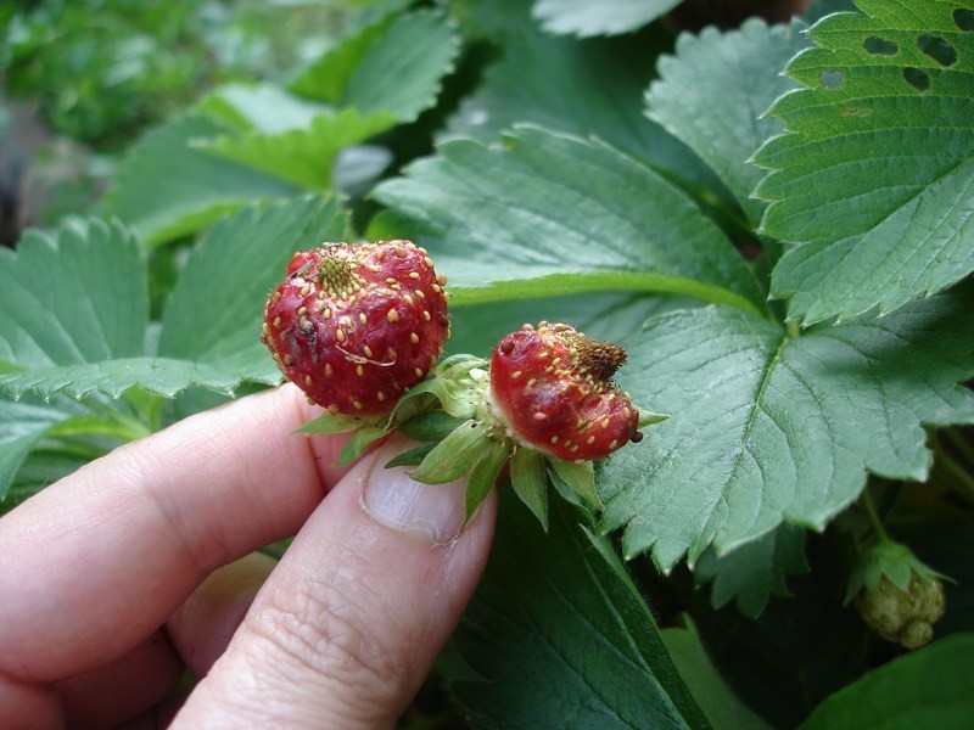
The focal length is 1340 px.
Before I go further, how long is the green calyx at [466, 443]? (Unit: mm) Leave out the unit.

38

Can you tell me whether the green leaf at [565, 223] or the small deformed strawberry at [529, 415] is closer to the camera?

small deformed strawberry

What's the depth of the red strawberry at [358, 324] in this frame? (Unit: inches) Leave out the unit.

6.7

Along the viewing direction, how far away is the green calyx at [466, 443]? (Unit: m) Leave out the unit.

0.172

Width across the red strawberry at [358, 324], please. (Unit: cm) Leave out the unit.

2.4

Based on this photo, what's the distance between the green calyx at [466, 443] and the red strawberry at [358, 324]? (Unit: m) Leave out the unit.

0.021

